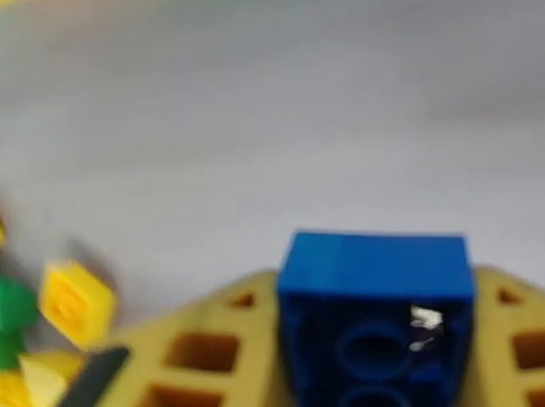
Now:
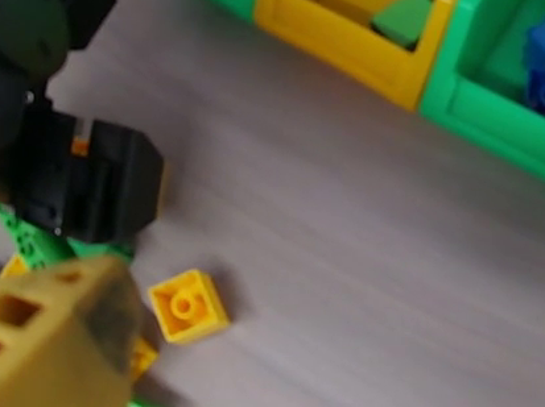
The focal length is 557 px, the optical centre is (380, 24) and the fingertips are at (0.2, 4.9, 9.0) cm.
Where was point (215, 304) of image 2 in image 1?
[88, 284]
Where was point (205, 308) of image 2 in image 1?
[80, 298]
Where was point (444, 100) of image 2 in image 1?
out of view
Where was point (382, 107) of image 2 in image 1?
out of view
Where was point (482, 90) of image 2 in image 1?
out of view
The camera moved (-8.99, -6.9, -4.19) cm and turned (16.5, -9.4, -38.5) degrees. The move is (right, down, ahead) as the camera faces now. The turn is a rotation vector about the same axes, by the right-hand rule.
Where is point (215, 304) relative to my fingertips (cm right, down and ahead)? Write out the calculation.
In image 1: (88, 284)
Lens distortion: too large to triangulate
Depth by eye ~ 25.1 cm
Right of the camera ~ -8.6 cm
Down from the camera ~ 14.6 cm
Offset = (right, down, depth) - fingertips = (-8.6, 14.6, 25.1) - (0.2, 4.9, 9.0) = (-8.8, 9.7, 16.1) cm
Between the fingers? no
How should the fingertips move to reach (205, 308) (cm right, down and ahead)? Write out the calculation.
In image 1: (80, 298)
Lens distortion: too large to triangulate
Depth by eye ~ 25.1 cm
Right of the camera ~ -9.2 cm
Down from the camera ~ 15.0 cm
Offset = (right, down, depth) - fingertips = (-9.2, 15.0, 25.1) - (0.2, 4.9, 9.0) = (-9.4, 10.1, 16.1) cm
Between the fingers? no
